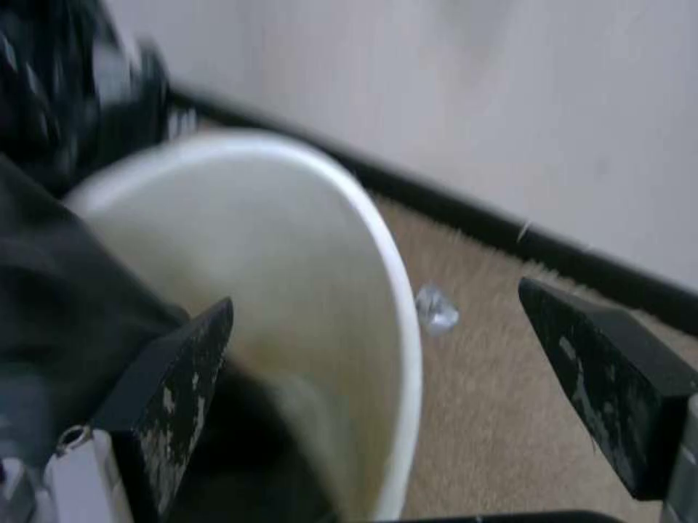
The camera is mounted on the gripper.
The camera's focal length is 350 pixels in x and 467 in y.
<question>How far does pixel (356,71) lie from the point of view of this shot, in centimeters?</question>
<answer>48.9</answer>
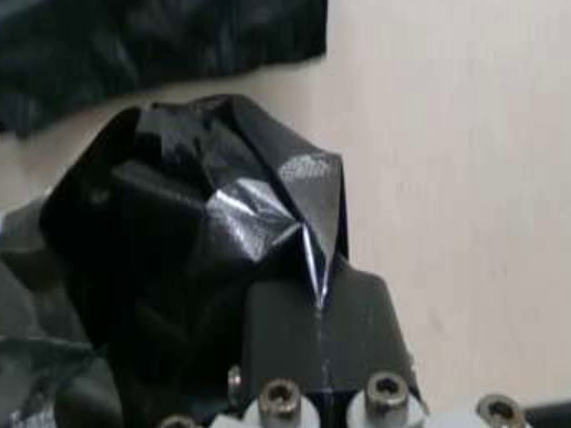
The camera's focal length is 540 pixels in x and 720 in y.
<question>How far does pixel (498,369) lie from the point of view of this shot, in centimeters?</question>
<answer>62.4</answer>
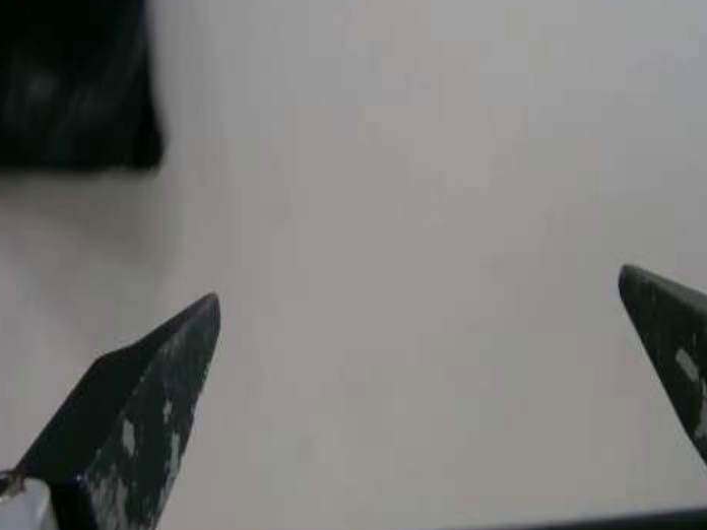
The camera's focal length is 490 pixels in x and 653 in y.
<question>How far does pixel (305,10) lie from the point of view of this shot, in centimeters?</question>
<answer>43.9</answer>
